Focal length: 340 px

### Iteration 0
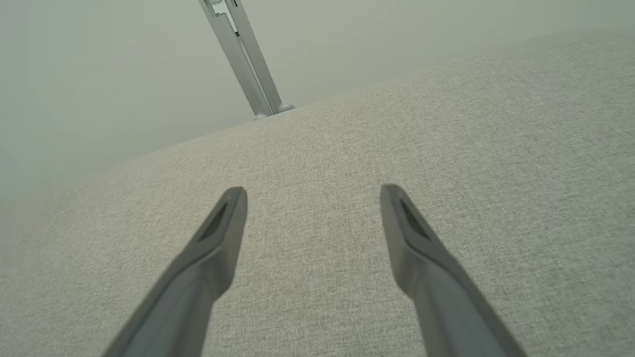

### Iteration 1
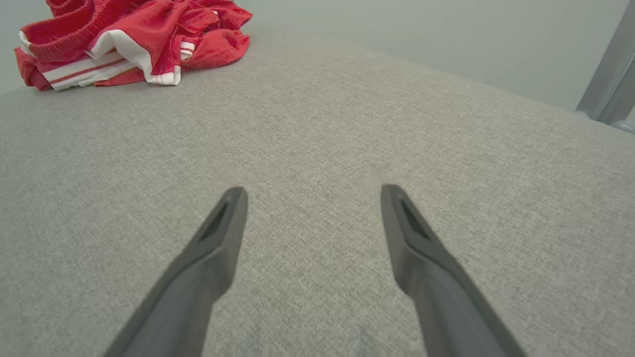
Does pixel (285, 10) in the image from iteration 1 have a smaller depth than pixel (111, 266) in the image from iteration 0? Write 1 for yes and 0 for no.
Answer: 0
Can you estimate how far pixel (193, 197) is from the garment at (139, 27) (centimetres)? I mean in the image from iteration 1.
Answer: 20.4cm
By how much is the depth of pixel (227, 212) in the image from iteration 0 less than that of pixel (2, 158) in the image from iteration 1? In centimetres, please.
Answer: 17.1cm
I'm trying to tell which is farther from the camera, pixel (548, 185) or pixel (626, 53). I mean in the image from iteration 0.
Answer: Pixel (626, 53)
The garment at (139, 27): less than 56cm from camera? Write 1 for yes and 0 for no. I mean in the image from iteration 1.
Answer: 1
